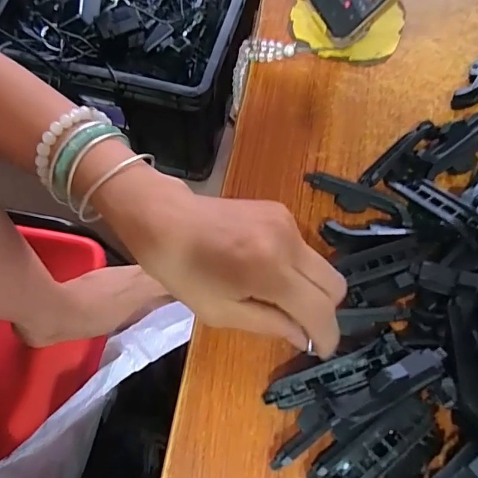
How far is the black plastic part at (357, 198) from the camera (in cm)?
29.7
